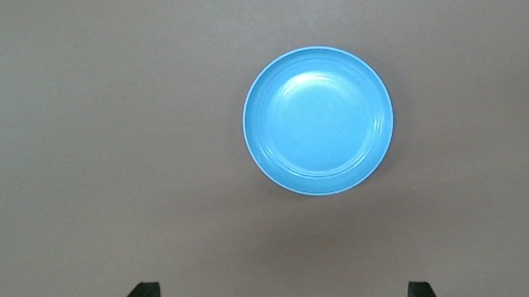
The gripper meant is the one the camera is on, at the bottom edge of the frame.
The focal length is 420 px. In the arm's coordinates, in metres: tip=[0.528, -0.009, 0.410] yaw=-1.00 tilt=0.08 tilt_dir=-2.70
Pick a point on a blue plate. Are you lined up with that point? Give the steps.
Blue plate: pixel (316, 122)
Where the gripper would land: (307, 129)
Offset right in the image ~ 0.013 m
Offset up in the image ~ 0.009 m
Image right, in the arm's axes = (cos(yaw), sin(yaw)) = (cos(-1.00), sin(-1.00)) = (0.540, -0.841)
Image up, in the arm's axes = (-sin(yaw), cos(yaw)) = (0.841, 0.540)
Move = offset right * image right + offset up * image up = 0.013 * (0.540, -0.841) + 0.009 * (0.841, 0.540) = (0.015, -0.006) m
Goal = tip + move = (0.528, -0.009) + (0.015, -0.006) = (0.543, -0.015) m
Length of the move = sqrt(0.015**2 + (-0.006)**2) = 0.016 m
Lined up (within 0.02 m)? 0.016 < 0.02, so yes
